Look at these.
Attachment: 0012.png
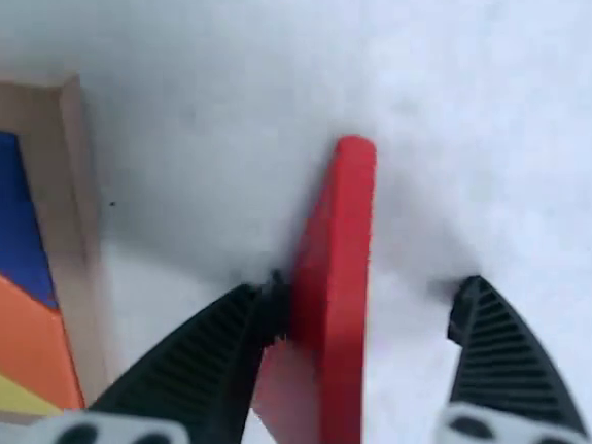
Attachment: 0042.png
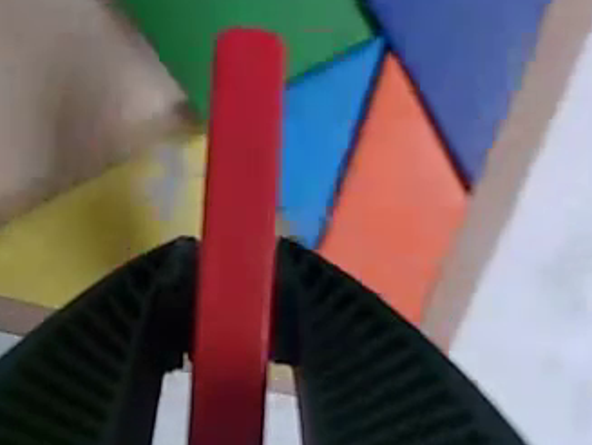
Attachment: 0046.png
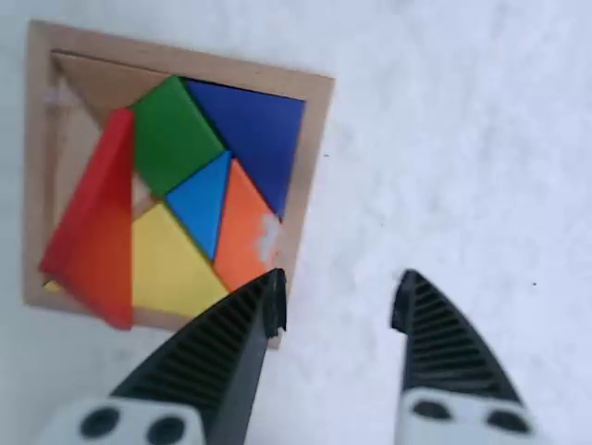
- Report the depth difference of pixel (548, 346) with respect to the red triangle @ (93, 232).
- 4.7cm.
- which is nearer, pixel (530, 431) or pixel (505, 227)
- Pixel (530, 431).
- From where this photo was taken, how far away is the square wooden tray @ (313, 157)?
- 16.8cm.
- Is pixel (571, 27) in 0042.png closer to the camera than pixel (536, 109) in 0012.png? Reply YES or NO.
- NO.
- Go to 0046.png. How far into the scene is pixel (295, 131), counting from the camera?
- 16.5cm.
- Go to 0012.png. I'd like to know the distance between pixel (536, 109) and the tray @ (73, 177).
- 8.7cm.
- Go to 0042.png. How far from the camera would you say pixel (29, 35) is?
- 14.9cm.
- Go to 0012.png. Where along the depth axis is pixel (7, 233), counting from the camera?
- 10.1cm.
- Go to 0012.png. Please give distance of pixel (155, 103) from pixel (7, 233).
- 4.4cm.
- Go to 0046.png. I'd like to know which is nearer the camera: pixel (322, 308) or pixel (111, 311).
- Pixel (111, 311).
